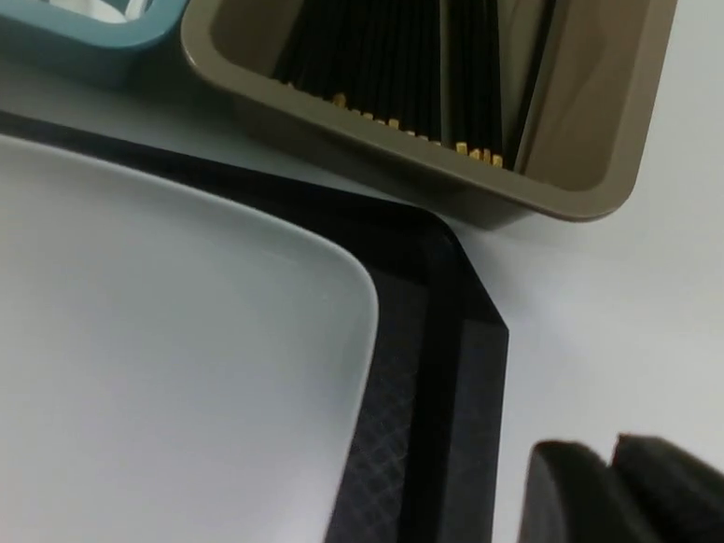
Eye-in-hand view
The distance from the camera to point (x=536, y=96) is 52.9 cm.
Point (x=298, y=522) lies at roughly 39.7 cm from the camera.
The distance between the lens and the blue tub seen at (x=6, y=25) is 40.8 cm.
Measured from the camera, the black tray seen at (x=426, y=416) is 44.1 cm away.
Point (x=666, y=92) and point (x=53, y=7) differ in depth, and the closer of them is point (x=53, y=7).
Seen from the camera, the brown tub seen at (x=611, y=183) lies at a depth of 41.7 cm.
From the camera's viewpoint, the farther of the white plate seen at (x=52, y=380) and point (x=521, y=433) is point (x=521, y=433).
